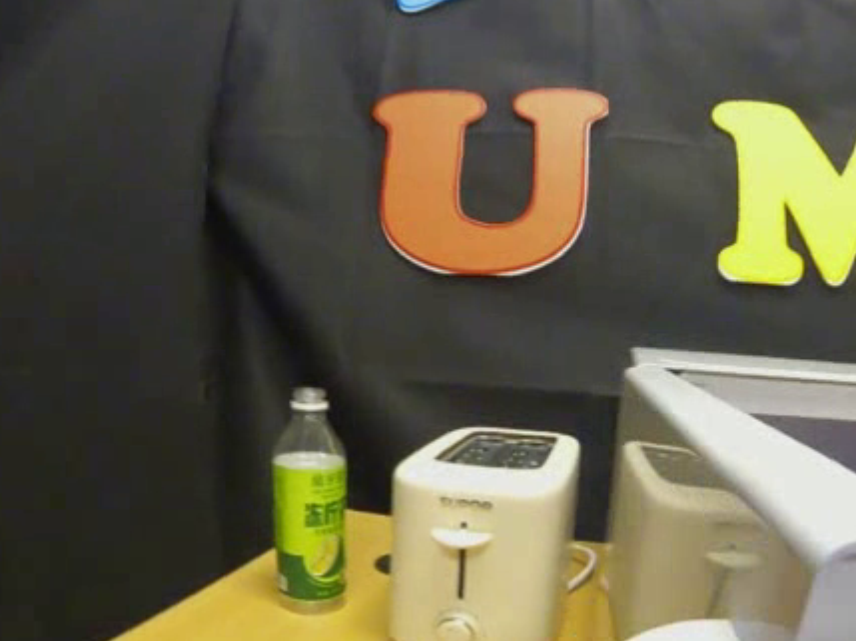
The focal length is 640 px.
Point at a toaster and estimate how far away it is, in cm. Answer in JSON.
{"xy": [485, 484], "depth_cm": 40.7}
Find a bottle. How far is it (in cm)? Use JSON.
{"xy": [308, 464], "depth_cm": 46.9}
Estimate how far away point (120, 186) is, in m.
0.648
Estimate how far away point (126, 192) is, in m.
0.656
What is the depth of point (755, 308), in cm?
71.8
